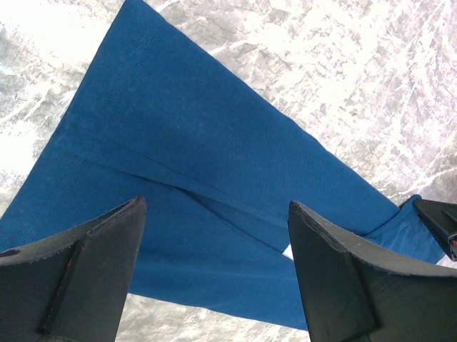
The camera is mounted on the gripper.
(1) If we only count the gripper's forward direction, how far is the blue cloth located at (161,125) from the fingertips?
A) 9.1 cm
B) 4.4 cm
Solution: A
(2) Lateral offset, tool tip to the blue cloth located at (161,125)?
A) right by 4.9 cm
B) left by 4.9 cm
Solution: B
